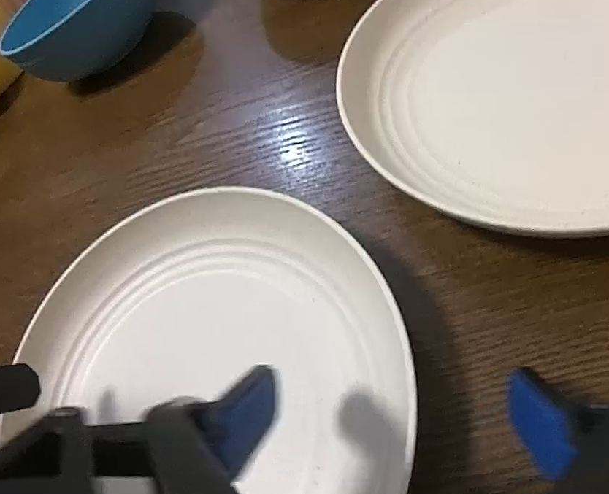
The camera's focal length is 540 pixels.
Find the distance between pixel column 496, row 371 and the camera. In inches, please. Round it. Say it as you would aloud.
Answer:
seven inches
Find the distance between pixel column 502, row 209 and the camera. In inches, please. Round it. Say it as you would aloud.
Answer:
eight inches
Find the distance between pixel column 87, row 449 and the camera. In inches, please. Round it. Say it as you would aloud.
Answer:
three inches
Find the distance between pixel column 299, row 231 and the camera. In inches, please. Round it. Say it as you would aloud.
Answer:
eight inches
Find the distance between pixel column 491, row 458 and the camera. In inches, please. Round it. Say it as you would aloud.
Answer:
six inches
Find the distance between pixel column 331, row 28 and the camera. In inches, please. Round it. Say it as you would aloud.
Answer:
twelve inches
Please give distance of pixel column 496, row 371 from pixel column 87, row 449. In inches, please. Round it. Say it as you would aloud.
Answer:
six inches
Check whether the distance from the camera to pixel column 502, row 198 is below 16 inches.
Answer:
yep
